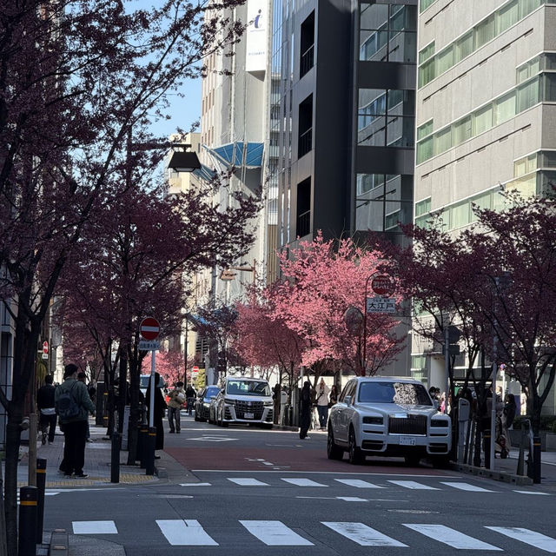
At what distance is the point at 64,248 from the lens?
37.1 ft

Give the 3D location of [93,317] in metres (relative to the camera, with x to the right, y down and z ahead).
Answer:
(-3.74, 0.80, 28.44)

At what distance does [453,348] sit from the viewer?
31.2 m

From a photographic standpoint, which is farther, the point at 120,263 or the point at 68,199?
the point at 120,263

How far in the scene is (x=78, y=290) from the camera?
28.7 m

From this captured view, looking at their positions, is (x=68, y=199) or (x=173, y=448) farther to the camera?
(x=173, y=448)

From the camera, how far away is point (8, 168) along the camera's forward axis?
9.93 m

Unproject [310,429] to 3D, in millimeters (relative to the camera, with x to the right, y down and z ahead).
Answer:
(1250, 5816, 53906)

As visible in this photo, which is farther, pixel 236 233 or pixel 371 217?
pixel 371 217

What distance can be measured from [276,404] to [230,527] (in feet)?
158

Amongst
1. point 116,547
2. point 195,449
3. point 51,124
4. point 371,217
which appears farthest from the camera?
point 371,217

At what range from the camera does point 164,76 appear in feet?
38.8

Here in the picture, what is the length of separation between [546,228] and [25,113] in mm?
20475

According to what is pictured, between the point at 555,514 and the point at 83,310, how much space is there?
1992 cm

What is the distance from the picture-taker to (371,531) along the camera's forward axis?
14812mm

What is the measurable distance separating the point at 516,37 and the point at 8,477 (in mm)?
41698

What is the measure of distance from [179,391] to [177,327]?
816 cm

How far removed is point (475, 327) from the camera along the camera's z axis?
3209 centimetres

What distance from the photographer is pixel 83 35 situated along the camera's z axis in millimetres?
10445

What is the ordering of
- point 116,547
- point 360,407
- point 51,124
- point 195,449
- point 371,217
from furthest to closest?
1. point 371,217
2. point 195,449
3. point 360,407
4. point 116,547
5. point 51,124

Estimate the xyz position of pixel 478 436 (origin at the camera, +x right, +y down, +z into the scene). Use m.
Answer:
(4.10, 3.24, 28.75)

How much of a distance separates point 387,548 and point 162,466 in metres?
13.9

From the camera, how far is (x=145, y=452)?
79.6 feet
